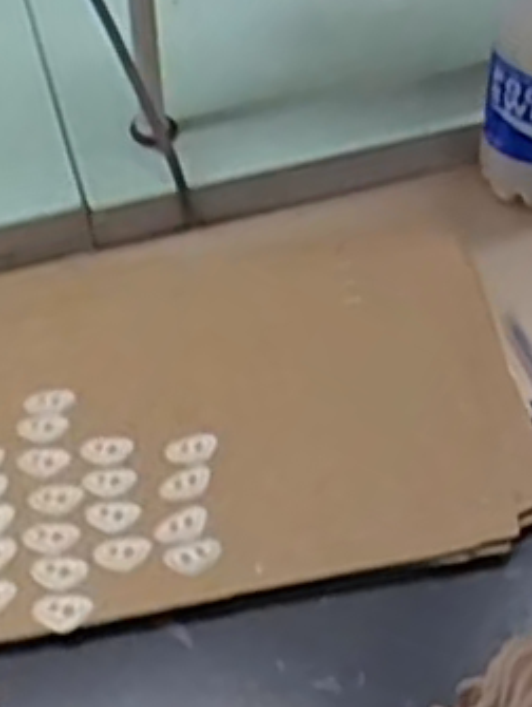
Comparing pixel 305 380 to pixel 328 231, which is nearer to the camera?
pixel 305 380

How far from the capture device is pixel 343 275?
693 mm

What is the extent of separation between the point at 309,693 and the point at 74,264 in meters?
0.307

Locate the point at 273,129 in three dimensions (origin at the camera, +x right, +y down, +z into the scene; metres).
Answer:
(0.005, -0.144, 0.768)

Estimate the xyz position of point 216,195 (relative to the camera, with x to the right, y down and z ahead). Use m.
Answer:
(-0.030, -0.098, 0.748)

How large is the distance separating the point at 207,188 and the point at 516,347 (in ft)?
0.720

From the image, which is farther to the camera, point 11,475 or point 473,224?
point 473,224

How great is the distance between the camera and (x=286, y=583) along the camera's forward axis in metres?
0.557

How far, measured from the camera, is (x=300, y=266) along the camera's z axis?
2.303 feet

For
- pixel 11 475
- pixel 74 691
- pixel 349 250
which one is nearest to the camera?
pixel 74 691

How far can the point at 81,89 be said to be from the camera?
790 mm

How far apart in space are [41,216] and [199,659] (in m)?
0.302

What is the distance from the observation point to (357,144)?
0.761 metres

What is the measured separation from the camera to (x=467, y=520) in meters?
0.570

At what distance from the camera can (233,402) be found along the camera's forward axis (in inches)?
24.91

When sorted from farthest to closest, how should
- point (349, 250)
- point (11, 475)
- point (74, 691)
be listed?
point (349, 250), point (11, 475), point (74, 691)

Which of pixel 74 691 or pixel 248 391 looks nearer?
pixel 74 691

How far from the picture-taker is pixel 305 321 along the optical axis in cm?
67.2

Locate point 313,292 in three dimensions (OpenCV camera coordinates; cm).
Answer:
(2.7, -3.5, 68.6)

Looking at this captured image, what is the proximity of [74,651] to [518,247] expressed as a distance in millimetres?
349

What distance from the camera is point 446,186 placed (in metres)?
0.749

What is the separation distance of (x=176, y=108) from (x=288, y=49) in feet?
0.308

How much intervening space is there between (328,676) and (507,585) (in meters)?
0.093
